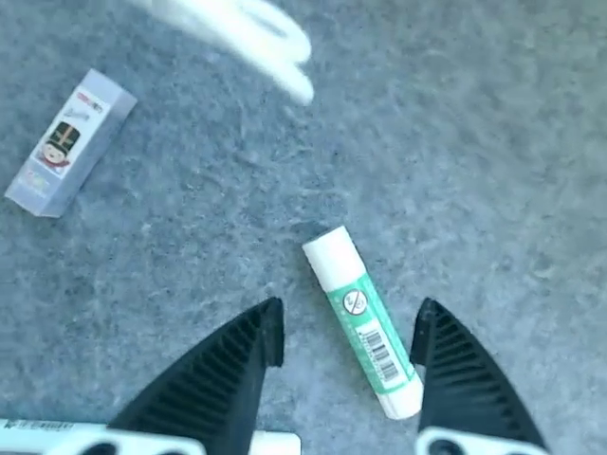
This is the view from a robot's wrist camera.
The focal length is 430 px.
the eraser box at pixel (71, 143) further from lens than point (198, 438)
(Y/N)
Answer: Y
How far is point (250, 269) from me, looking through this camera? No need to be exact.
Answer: 7 inches
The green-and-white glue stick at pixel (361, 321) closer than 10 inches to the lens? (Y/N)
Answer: Y
